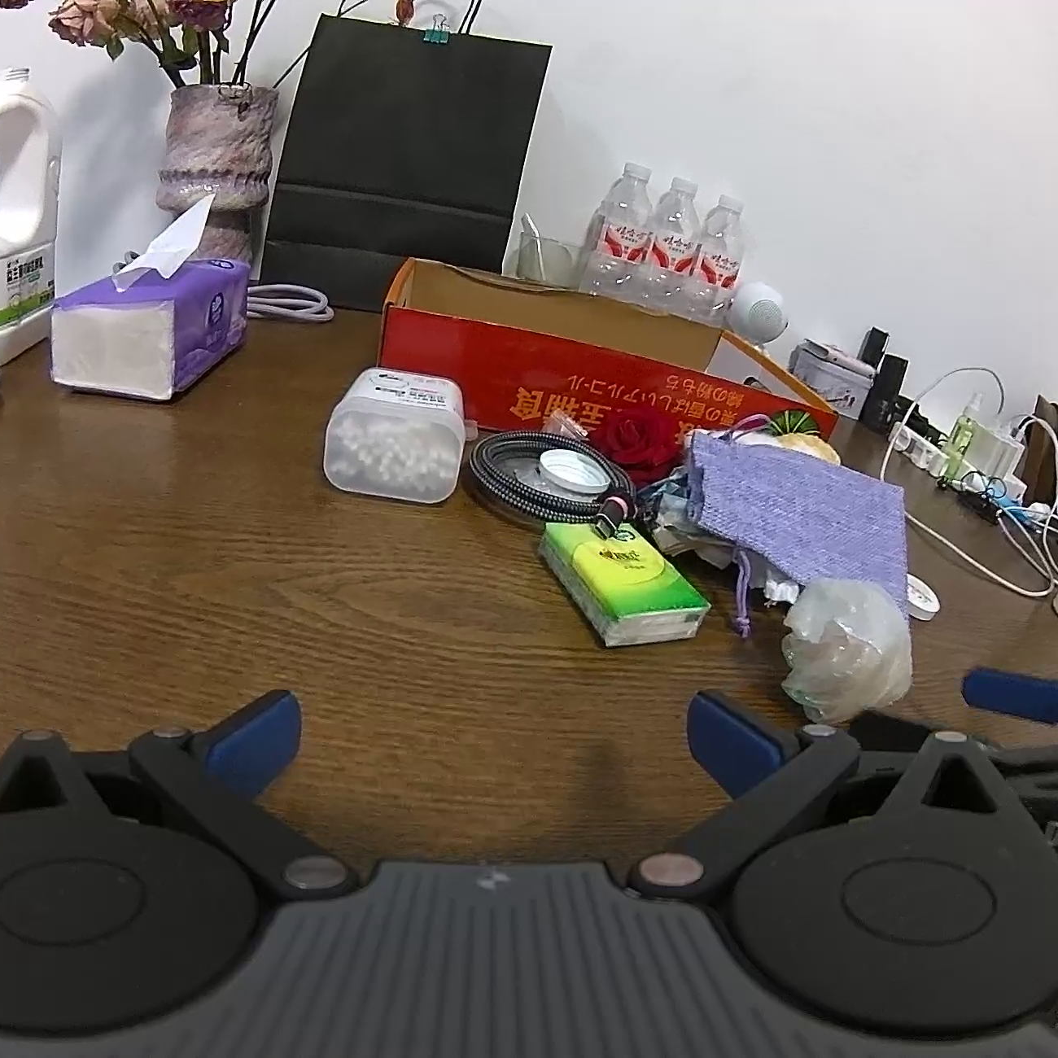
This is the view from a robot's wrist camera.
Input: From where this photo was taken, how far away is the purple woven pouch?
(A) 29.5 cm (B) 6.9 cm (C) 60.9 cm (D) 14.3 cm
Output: (A)
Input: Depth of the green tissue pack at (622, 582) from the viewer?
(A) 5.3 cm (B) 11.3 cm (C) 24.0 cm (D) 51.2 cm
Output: (C)
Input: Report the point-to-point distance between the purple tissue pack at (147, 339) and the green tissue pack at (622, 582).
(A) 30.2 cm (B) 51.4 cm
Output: (A)
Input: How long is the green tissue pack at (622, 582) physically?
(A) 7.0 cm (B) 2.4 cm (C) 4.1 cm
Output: (A)
